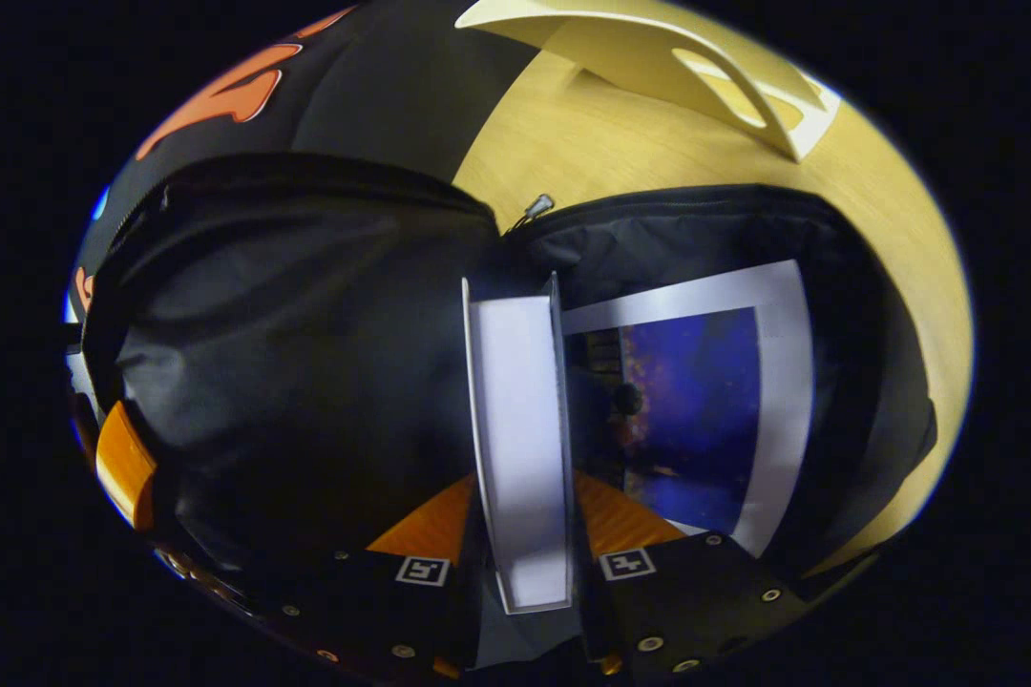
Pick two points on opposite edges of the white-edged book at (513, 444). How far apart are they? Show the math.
Actual span: about 3.6 cm
Edge pixels: (475, 447), (568, 441)
Apparent span = sqrt((568 - 475)^2 + (447 - 441)^2) = 93 px
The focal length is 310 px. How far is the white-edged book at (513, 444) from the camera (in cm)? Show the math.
Depth = focal length * actual span / apparent span = 310 * 3.6 / 93 = 12.0 cm
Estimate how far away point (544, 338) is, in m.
0.117
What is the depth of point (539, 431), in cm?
11.3
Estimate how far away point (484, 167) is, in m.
0.385
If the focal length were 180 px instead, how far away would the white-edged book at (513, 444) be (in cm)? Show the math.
Depth = focal length * actual span / apparent span = 180 * 3.6 / 93 = 7.0 cm
